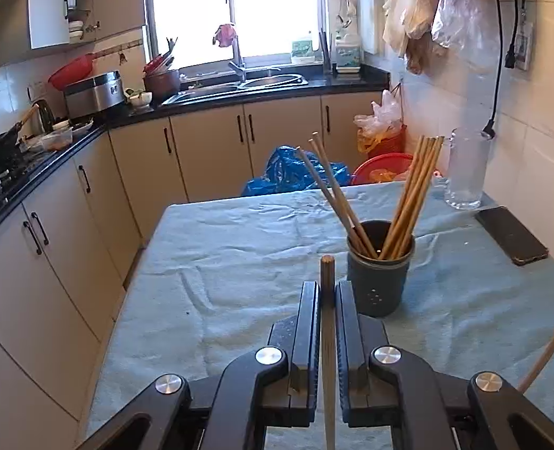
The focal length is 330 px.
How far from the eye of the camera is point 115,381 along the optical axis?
340 mm

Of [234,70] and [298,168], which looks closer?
[298,168]

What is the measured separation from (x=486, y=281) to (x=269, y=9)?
1989 mm

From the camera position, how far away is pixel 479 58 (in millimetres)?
608

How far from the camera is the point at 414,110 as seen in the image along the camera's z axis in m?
1.186

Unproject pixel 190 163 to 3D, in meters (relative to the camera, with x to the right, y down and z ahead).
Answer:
(-0.443, -0.301, 1.586)

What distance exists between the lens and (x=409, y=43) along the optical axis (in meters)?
0.946

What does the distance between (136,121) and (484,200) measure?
4.940ft

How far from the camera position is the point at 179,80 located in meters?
1.777

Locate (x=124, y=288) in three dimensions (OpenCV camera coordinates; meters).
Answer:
(-0.798, 0.330, 1.540)

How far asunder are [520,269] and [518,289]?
0.165 feet

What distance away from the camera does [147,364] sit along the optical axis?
1.201ft

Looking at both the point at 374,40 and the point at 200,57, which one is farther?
the point at 200,57

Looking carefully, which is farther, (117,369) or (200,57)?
(200,57)

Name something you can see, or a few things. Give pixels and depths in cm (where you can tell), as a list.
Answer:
- dark cup [379, 277]: 35.5 cm
- black phone [511, 235]: 46.8 cm
- glass mug [465, 176]

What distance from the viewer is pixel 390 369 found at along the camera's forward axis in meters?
0.069

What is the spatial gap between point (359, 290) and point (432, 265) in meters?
0.159

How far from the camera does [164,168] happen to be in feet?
5.231
